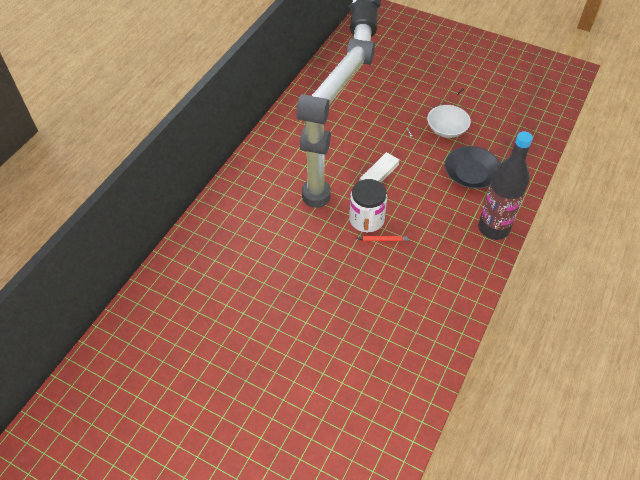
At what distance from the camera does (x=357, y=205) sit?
4.963 feet

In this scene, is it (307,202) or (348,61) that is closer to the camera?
(348,61)

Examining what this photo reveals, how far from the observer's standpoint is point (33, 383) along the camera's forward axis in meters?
1.353

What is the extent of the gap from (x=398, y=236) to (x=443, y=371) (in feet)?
1.126

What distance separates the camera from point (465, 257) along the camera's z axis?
1.535 meters

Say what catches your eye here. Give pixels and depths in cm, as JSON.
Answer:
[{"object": "jar", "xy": [368, 205], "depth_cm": 149.6}, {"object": "plate", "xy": [471, 166], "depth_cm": 169.4}]

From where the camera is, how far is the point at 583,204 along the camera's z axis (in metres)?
2.663

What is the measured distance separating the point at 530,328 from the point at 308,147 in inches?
49.91

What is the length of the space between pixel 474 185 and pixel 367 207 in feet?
1.042

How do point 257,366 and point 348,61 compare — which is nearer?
point 257,366

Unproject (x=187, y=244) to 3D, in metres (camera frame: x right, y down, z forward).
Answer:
(-0.310, 0.011, 1.561)

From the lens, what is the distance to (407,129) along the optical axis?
177.1 centimetres

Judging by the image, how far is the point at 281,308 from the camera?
145.9cm

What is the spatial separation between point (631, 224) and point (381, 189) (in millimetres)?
1529

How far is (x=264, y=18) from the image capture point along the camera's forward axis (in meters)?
1.646

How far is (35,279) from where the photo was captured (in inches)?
48.54

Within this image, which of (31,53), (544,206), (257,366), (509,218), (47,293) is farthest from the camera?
(31,53)

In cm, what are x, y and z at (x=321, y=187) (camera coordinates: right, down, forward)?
(0.4, -12.5, 158.6)
